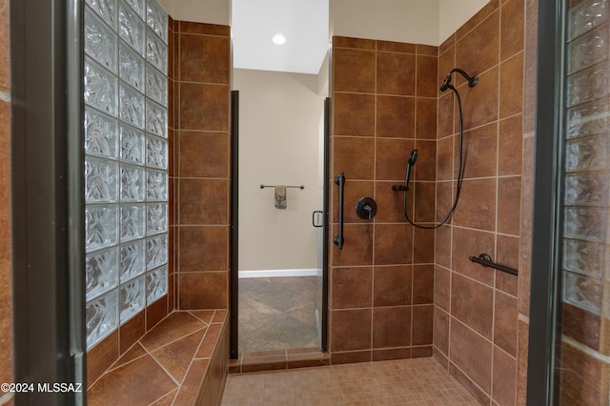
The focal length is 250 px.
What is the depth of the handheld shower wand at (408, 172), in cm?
150.3
